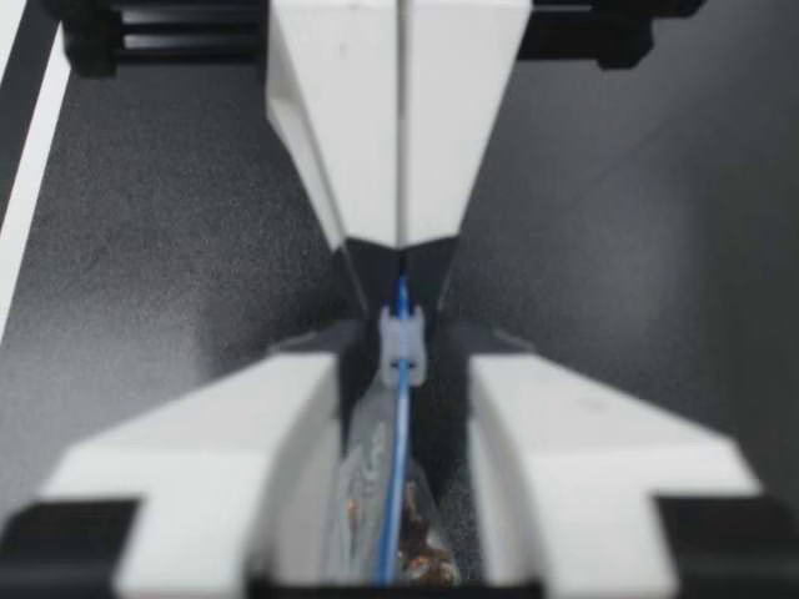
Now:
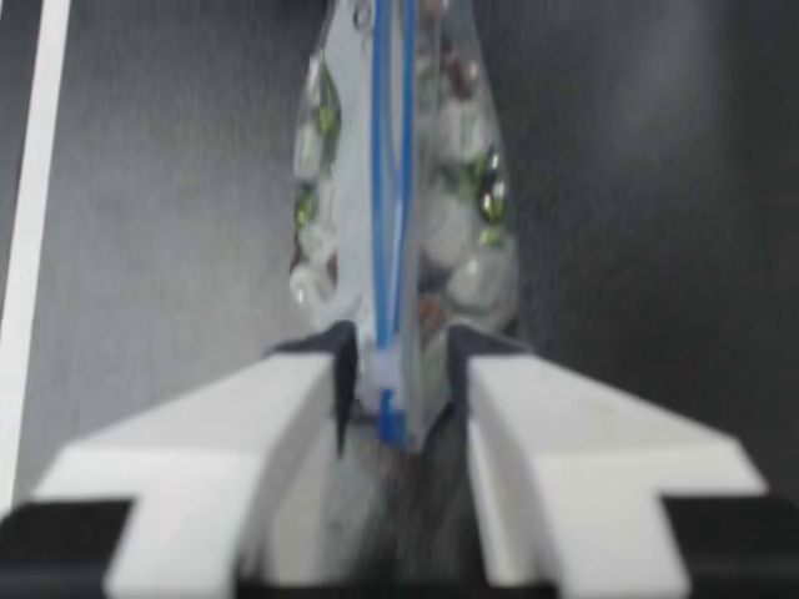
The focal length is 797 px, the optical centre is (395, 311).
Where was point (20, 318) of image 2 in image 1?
out of view
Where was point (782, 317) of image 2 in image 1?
out of view
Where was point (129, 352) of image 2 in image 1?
out of view
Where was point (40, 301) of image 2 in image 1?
out of view
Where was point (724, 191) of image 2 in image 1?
out of view
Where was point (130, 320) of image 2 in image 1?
out of view
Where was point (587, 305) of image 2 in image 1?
out of view
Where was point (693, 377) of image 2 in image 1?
out of view
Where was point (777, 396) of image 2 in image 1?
out of view
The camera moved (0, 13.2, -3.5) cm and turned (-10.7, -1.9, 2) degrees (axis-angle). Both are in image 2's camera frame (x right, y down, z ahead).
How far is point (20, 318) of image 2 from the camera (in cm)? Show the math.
Match in image 1: out of view, so can't triangulate
Depth ~ 28.5 cm
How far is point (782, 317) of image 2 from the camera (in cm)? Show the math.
Match in image 1: out of view, so can't triangulate
Depth ~ 30.2 cm
